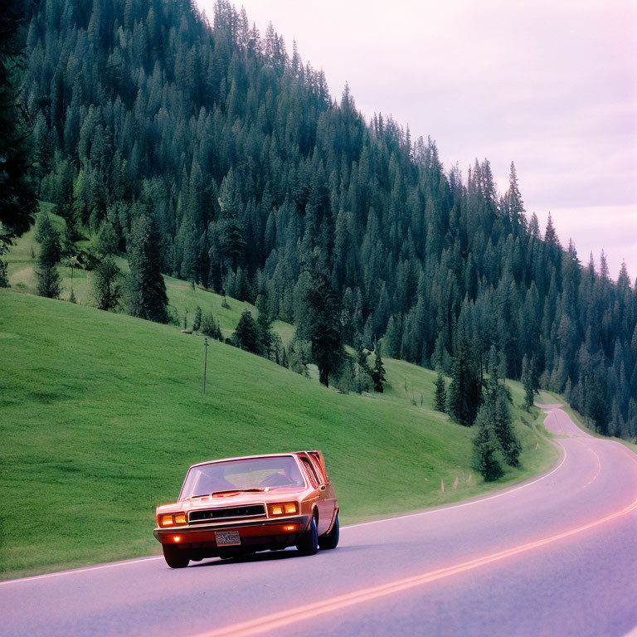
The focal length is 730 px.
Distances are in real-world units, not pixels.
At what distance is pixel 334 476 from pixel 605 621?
3718 centimetres

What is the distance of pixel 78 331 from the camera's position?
59.0 meters

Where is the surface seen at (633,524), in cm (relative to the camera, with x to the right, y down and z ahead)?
(572, 375, 1323)

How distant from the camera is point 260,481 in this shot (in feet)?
39.5

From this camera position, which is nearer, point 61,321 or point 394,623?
point 394,623

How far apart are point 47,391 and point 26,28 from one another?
25.1 metres

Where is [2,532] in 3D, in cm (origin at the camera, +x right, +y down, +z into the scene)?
(-921, 624, 2119)

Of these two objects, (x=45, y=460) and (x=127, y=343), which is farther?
(x=127, y=343)

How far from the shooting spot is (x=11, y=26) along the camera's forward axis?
20906mm

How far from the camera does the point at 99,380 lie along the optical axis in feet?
159

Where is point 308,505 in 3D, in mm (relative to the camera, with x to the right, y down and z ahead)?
(-156, 2811, 10938)

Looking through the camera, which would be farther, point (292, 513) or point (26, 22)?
point (26, 22)

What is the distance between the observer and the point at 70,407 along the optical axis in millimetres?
41406

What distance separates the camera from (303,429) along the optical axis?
5178 cm

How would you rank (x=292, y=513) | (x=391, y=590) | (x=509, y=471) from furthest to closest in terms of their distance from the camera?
(x=509, y=471)
(x=292, y=513)
(x=391, y=590)

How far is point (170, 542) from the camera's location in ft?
35.3

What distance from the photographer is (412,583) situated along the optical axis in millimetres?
7922

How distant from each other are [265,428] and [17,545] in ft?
98.2

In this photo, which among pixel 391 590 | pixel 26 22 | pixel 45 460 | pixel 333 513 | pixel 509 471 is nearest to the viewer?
pixel 391 590

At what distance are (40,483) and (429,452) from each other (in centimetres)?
3495

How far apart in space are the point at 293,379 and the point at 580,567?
59.0 meters

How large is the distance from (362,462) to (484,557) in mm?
38677

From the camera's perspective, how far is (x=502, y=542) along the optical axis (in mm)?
12078
